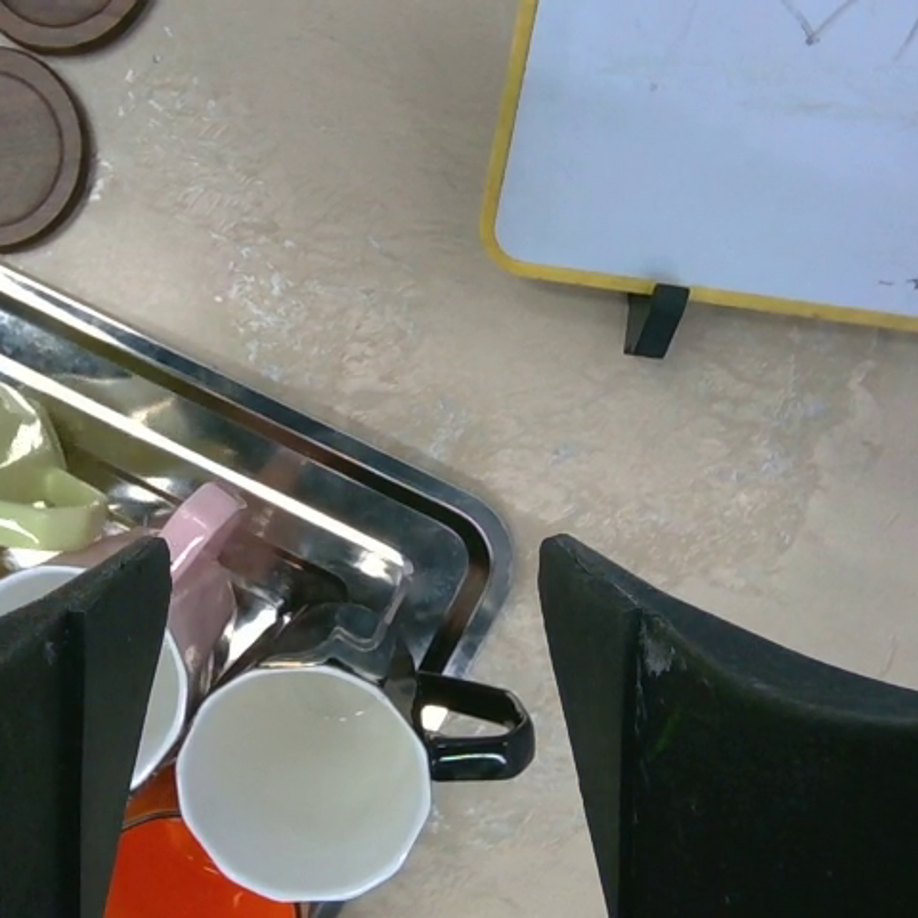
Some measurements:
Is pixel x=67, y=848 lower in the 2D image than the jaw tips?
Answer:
Yes.
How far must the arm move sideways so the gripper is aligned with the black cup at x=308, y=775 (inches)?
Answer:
Approximately 0.6 in to the left.
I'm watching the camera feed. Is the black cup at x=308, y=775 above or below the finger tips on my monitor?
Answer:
In the picture, the black cup at x=308, y=775 is below the finger tips.
